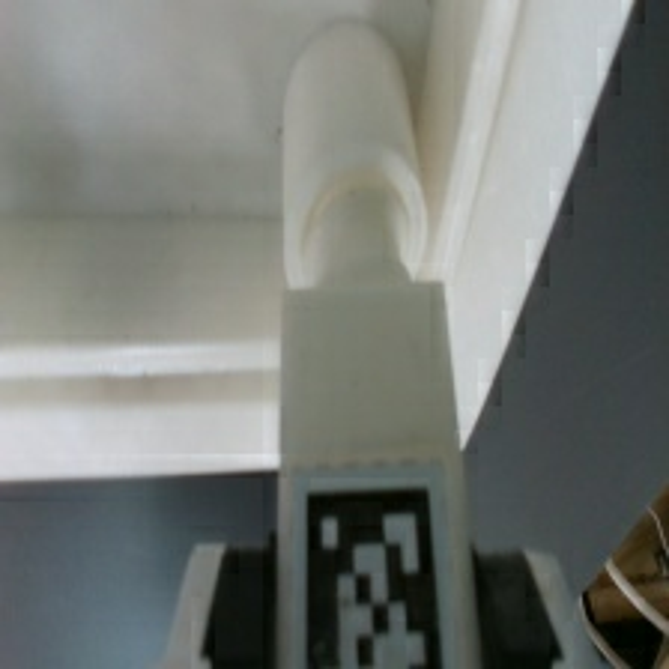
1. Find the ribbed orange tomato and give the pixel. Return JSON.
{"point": null}
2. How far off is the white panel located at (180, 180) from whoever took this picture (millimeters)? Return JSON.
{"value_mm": 126}
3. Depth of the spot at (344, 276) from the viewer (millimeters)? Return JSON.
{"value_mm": 82}
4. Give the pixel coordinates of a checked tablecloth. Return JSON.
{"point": null}
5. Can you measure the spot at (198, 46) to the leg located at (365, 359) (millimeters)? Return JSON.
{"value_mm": 66}
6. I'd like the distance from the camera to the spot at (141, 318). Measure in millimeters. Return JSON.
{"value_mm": 117}
